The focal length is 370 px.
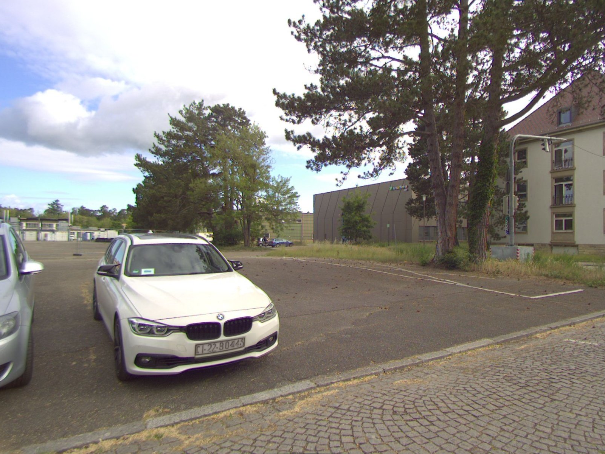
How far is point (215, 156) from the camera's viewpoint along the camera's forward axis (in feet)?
145

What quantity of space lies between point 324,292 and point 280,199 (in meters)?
33.7

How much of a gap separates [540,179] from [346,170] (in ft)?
113

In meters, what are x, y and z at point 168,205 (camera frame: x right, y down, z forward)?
(-15.48, -2.41, 43.47)

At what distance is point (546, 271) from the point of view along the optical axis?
41.7 ft

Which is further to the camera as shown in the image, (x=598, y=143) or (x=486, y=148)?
(x=598, y=143)

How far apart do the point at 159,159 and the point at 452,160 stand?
41157 millimetres

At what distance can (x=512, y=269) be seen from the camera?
13.8 meters

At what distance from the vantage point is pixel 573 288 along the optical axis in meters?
10.3

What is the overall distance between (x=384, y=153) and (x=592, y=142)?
32901mm

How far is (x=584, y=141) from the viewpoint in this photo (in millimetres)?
35448

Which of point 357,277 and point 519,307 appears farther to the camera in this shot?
point 357,277

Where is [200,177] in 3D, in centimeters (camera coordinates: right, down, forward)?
(-1122, -527, 4127)

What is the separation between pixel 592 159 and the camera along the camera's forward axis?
34928 mm

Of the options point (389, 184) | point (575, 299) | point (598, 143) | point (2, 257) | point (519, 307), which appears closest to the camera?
point (2, 257)

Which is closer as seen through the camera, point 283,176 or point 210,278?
point 210,278

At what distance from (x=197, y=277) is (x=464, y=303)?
6031mm

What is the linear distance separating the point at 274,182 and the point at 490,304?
1456 inches

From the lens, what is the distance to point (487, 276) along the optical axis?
1261 centimetres

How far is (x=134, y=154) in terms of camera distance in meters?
45.8

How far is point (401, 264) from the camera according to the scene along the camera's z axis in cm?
1632

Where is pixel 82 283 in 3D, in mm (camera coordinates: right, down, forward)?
(-5647, 1393, 9693)

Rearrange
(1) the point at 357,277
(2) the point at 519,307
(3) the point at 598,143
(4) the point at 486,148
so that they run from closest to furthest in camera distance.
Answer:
(2) the point at 519,307, (1) the point at 357,277, (4) the point at 486,148, (3) the point at 598,143
